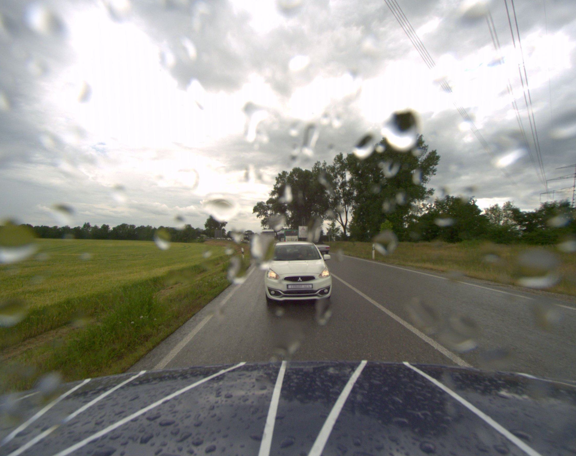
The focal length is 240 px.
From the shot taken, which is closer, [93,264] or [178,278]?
[178,278]

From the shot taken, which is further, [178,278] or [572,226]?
[572,226]

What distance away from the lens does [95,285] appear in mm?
10628

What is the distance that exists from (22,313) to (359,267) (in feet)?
42.5

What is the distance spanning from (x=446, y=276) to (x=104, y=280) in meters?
16.3

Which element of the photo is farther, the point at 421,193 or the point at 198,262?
the point at 421,193

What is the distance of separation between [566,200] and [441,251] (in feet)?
101

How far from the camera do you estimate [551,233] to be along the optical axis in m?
31.5

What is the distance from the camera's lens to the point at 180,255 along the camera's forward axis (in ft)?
104

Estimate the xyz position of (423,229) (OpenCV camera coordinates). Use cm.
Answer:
(2841, 56, 5002)

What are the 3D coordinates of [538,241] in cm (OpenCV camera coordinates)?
(3286, 188, 3125)

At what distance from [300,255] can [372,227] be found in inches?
2348

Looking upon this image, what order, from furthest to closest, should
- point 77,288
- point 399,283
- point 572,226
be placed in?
point 572,226, point 77,288, point 399,283

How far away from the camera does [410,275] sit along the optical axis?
33.0ft

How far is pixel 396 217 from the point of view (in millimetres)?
59475

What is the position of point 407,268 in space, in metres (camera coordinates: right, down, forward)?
(6.20, 2.11, 12.17)

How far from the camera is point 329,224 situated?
54.5 m

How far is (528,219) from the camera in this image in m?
38.9

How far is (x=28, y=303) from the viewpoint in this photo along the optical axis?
774 cm

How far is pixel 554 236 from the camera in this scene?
1190 inches

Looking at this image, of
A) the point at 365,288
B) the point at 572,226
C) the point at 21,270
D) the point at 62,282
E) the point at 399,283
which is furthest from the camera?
the point at 572,226

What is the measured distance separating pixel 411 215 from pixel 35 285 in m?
64.0

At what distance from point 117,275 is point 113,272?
2.46m
